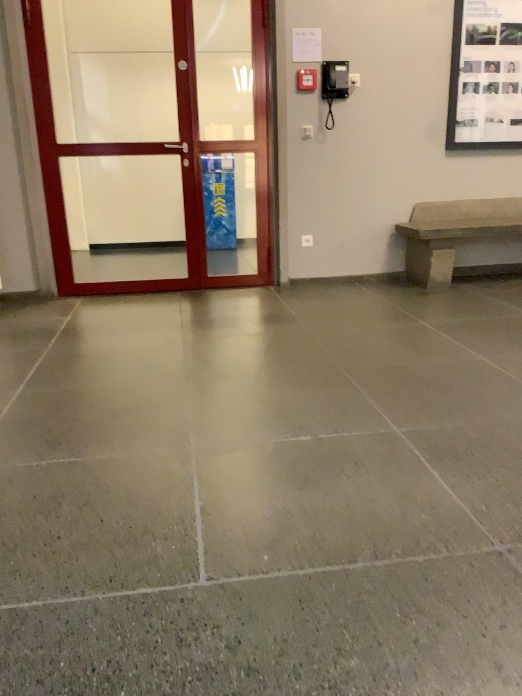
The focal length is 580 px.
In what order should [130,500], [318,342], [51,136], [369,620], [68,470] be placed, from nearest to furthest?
[369,620] < [130,500] < [68,470] < [318,342] < [51,136]

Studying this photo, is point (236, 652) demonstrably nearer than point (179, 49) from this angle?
Yes

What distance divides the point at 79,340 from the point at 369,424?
1.89 m

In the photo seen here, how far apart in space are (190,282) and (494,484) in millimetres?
3226

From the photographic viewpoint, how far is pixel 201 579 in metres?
1.33

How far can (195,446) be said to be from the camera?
6.51ft

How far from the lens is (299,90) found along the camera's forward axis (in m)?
4.21

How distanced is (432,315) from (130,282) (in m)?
2.30

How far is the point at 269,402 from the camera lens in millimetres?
2344

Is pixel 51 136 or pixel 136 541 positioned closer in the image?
pixel 136 541

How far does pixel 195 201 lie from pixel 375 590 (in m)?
3.59

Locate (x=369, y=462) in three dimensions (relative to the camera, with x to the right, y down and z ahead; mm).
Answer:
(351, 389, 1849)

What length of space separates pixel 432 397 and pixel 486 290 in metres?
2.13

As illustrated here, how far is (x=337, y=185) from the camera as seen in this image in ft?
14.6

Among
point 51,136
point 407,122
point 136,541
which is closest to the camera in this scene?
point 136,541

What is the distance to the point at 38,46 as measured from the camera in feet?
12.8

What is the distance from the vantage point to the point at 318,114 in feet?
14.0

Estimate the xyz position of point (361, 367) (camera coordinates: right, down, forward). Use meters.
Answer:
(0.48, 0.13, 2.72)

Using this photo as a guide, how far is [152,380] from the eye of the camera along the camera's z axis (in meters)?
2.62

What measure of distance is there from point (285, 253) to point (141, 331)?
1574 mm

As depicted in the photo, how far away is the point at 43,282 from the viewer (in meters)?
4.34

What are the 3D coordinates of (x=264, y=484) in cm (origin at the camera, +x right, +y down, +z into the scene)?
(1, 43, 174)

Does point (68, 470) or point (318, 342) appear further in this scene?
point (318, 342)
